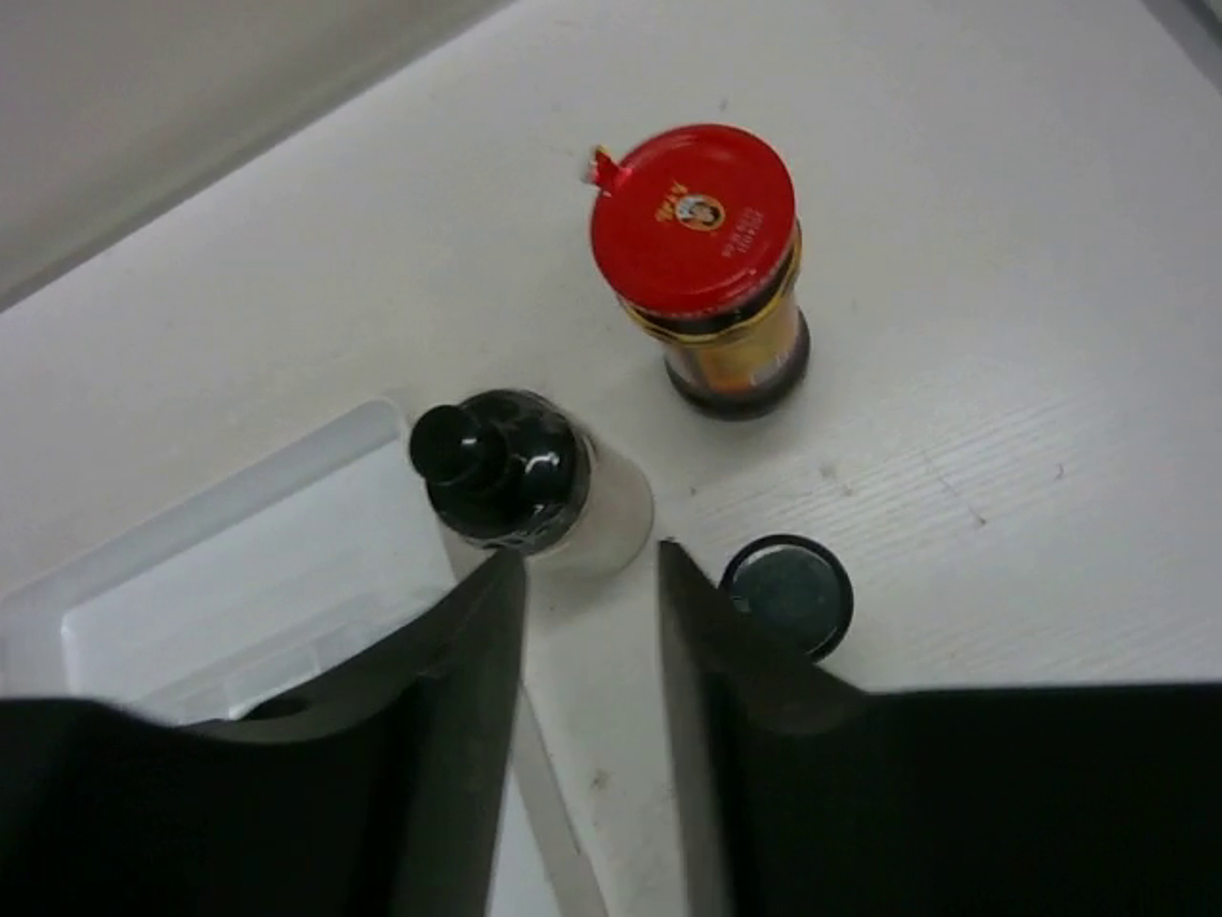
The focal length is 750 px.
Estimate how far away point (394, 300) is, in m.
0.426
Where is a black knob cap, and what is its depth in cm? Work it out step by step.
Pixel: (455, 449)
Edge pixels: (409, 443), (506, 450)
Size in the image = sqrt((506 - 409)^2 + (450 - 443)^2) = 97 px
True size ≈ 3.1 cm
Distance = focal length * true size / size in the image = 750 * 3.1 / 97 = 24.0 cm
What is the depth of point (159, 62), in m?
0.432
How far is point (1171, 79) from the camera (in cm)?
33.5
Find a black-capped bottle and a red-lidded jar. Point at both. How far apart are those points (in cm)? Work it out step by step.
Black-capped bottle: at (516, 472), depth ≈ 24.7 cm
Red-lidded jar: at (694, 224), depth ≈ 23.3 cm
Offset across the image ≈ 9.6 cm
Depth offset = 24.7 - 23.3 = 1.4 cm
Distance = sqrt(offset across the image^2 + depth offset^2) = sqrt(9.6^2 + 1.4^2) = 9.7 cm
